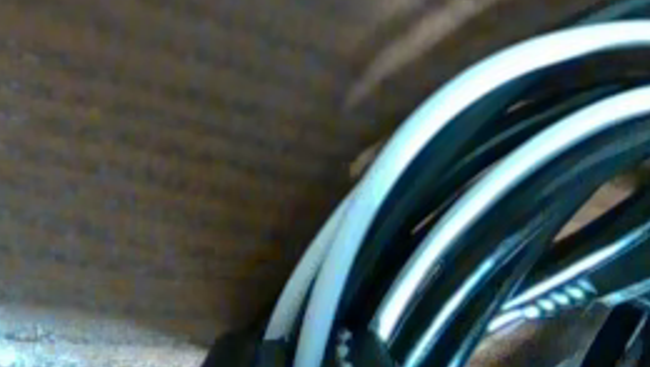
Query: Depth reading at pixel (511, 300)? Give it in millimetres.
Result: 108
Query: What's the depth to pixel (573, 98)? Give it in millimetres.
Result: 103
Query: Is pixel (413, 305) in excess of 200 millimetres from the lens? True or false?
Result: False.
Query: How far does pixel (571, 31) lie from the point of view of this shot? Give it in millimetres.
Result: 98
Query: Depth reading at pixel (6, 1)? Give it in millimetres.
Result: 67
